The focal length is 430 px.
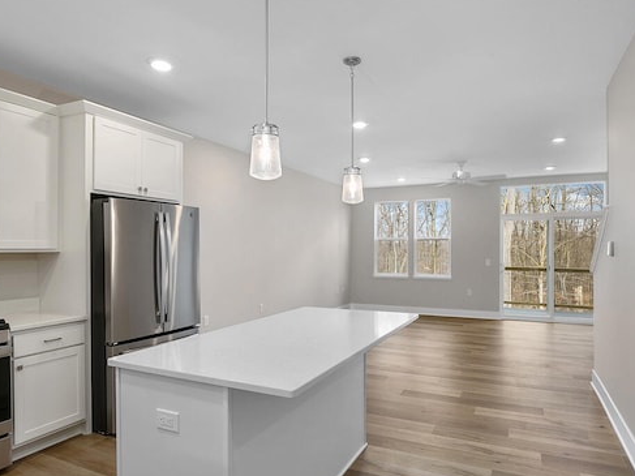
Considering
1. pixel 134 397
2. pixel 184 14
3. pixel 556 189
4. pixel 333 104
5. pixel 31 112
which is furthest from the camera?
pixel 556 189

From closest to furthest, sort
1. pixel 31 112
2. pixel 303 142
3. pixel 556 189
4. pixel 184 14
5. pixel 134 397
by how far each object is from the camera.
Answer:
pixel 134 397, pixel 184 14, pixel 31 112, pixel 303 142, pixel 556 189

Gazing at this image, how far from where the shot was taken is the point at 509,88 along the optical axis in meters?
3.58

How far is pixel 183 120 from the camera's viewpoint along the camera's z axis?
4369mm

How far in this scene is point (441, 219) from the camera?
28.1 ft

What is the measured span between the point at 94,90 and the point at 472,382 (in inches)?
169

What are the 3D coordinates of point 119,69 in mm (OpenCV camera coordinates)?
(-1422, -1204, 3144)

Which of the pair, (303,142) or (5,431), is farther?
(303,142)

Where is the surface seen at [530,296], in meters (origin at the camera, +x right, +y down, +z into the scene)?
(3.86, 1.07, 7.86)

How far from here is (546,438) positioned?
3.00m

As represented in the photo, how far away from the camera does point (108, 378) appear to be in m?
3.04

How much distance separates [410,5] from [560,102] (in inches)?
90.2

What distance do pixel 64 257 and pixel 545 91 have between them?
4.04 meters

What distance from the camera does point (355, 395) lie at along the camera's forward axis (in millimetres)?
2750

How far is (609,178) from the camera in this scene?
352 cm

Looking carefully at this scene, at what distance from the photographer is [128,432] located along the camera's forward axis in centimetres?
173

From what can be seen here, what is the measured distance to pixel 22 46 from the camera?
2.77 m

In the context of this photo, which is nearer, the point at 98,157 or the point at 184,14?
the point at 184,14

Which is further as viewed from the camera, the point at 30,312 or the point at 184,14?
the point at 30,312

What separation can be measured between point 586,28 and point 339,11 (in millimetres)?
1517

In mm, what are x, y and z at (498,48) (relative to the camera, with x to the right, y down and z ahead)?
(1192, -1240, 2887)

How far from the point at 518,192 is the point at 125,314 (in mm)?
7179

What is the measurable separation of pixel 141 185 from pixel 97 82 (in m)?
0.83
